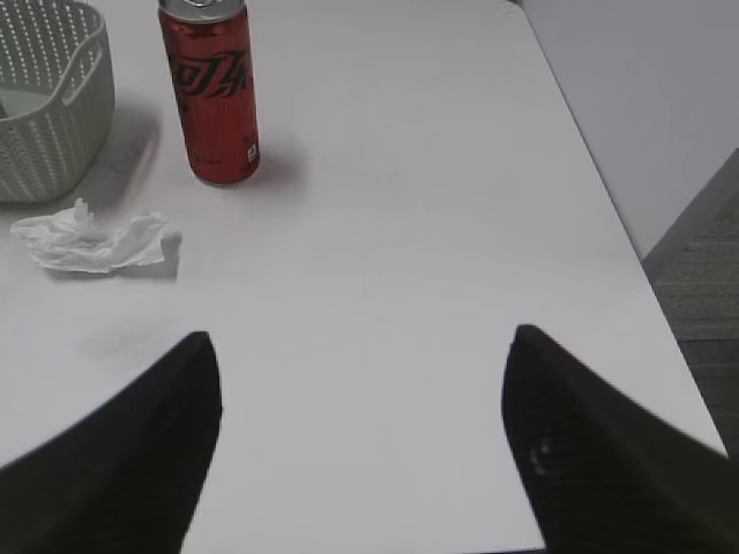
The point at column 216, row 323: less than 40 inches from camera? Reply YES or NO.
YES
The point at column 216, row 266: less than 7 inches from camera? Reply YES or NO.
NO
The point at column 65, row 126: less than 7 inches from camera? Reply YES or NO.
NO
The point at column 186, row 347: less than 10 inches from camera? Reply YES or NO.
YES
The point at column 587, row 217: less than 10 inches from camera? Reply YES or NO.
NO
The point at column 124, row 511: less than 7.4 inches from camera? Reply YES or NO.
YES
